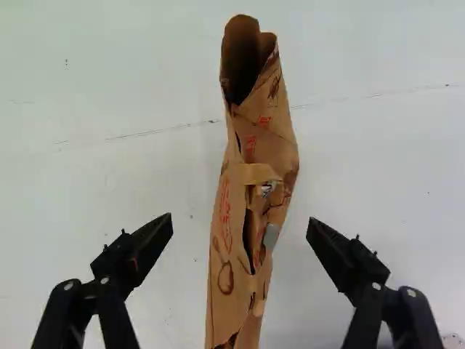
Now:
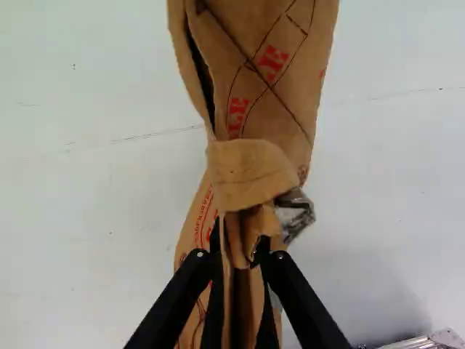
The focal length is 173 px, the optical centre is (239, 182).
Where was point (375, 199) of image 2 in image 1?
[379, 199]
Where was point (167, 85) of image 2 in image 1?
[163, 81]
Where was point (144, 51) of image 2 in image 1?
[139, 46]
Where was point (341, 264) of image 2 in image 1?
hidden
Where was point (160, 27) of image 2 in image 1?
[155, 20]
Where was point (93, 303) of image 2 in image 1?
hidden
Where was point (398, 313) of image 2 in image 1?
hidden
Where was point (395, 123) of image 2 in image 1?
[400, 121]
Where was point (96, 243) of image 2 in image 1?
[91, 245]
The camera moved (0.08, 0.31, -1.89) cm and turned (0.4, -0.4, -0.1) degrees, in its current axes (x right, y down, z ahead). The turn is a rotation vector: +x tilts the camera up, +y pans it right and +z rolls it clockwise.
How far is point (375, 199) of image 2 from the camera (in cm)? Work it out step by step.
Same point in image 1: (379, 199)
Lens distortion: small
With the camera's turn undone = (379, 199) rotated by (-0.4, 0.4, 0.1) degrees = (381, 201)
Shift in x = 381 − 375 = 6 px, too small to triangulate
Estimated depth ≈ 48.4 cm
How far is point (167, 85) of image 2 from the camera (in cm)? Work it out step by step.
Same point in image 1: (163, 81)
Lens distortion: small
With the camera's turn undone = (163, 81) rotated by (-0.4, 0.4, 0.1) degrees = (165, 83)
Shift in x = 165 − 167 = -2 px, too small to triangulate
Estimated depth ≈ 55.8 cm
